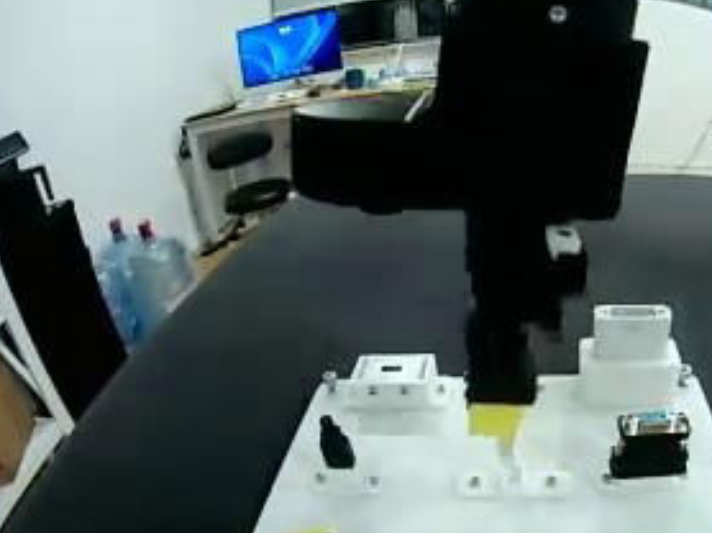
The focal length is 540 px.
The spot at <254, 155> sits 234.2 cm from the camera.
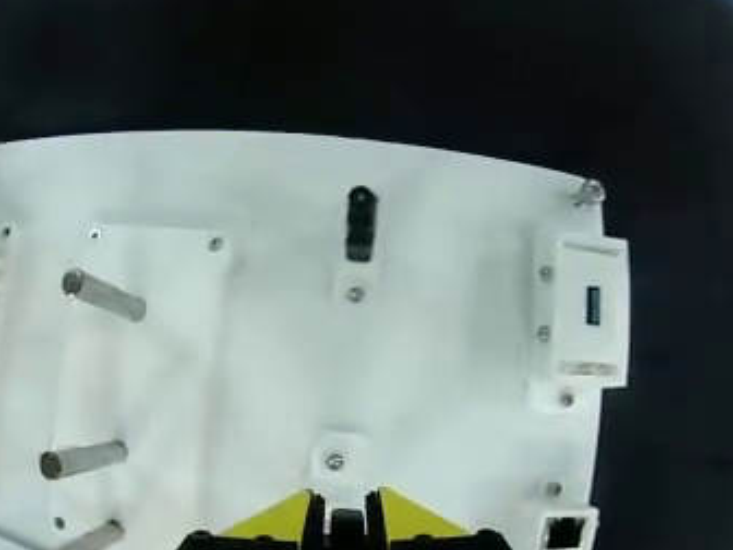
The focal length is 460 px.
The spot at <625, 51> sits 19.1 cm from the camera.
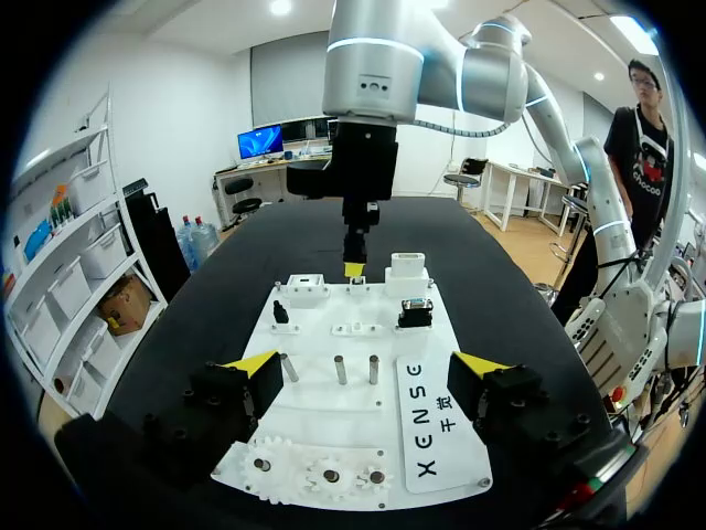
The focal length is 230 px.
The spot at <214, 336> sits 26.6 cm from the camera.
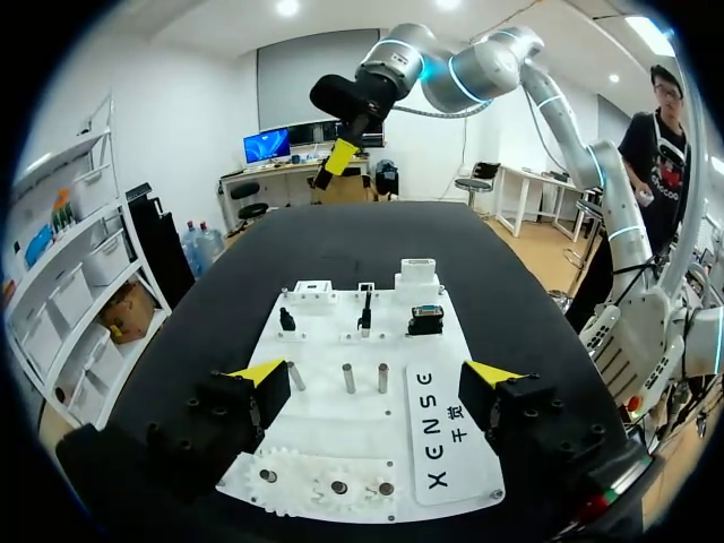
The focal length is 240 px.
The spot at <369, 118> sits 26.0 cm from the camera.
